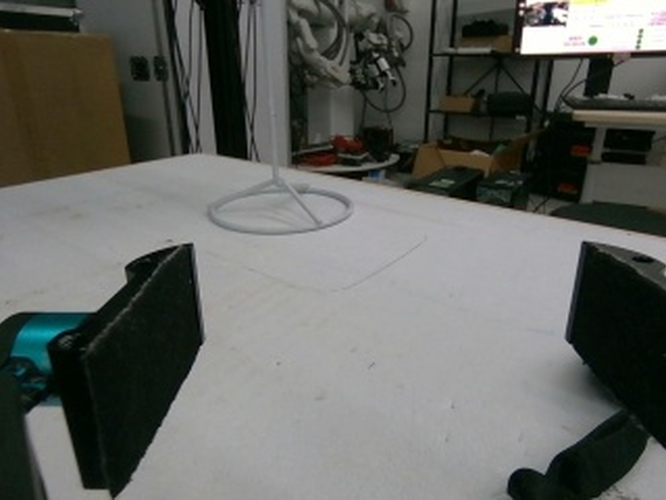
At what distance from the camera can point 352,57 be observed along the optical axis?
2978 mm

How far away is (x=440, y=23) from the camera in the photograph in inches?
120.38

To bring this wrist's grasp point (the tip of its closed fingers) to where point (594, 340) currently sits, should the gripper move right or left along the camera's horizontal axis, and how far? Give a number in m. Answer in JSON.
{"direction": "right", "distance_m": 0.043}

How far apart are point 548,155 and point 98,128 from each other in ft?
7.604

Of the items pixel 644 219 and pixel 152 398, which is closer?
pixel 152 398

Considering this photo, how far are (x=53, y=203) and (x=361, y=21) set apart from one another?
2.900m

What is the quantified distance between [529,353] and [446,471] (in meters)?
0.091

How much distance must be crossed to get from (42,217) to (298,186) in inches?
9.96

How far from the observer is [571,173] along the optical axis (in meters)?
2.551

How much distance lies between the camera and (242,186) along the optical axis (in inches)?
20.87

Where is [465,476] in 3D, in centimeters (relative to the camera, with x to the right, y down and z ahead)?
(4.6, 7.9, 15.8)

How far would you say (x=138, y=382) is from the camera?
0.236 ft

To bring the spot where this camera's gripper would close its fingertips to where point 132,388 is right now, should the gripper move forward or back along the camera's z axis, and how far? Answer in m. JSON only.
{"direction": "back", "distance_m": 0.042}

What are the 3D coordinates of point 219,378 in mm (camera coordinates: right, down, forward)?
(-52, 59, 208)

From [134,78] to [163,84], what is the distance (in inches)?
7.51

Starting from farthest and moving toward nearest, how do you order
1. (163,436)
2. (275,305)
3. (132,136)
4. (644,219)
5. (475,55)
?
(475,55) > (132,136) > (644,219) > (275,305) > (163,436)

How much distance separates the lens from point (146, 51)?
209.5cm

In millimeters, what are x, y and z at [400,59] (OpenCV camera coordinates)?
(475, -1337, 3161)

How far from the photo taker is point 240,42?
4.290 ft

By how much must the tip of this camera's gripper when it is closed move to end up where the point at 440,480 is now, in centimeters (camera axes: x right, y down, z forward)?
(2.7, 7.3, 4.4)

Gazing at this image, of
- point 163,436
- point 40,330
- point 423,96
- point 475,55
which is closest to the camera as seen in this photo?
point 40,330

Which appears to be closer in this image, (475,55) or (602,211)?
(602,211)

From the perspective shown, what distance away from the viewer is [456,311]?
0.856 feet

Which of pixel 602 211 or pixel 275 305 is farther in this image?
pixel 602 211

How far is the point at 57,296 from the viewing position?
282mm

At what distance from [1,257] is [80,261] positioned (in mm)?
64

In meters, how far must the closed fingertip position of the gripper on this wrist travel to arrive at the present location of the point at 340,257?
0.222
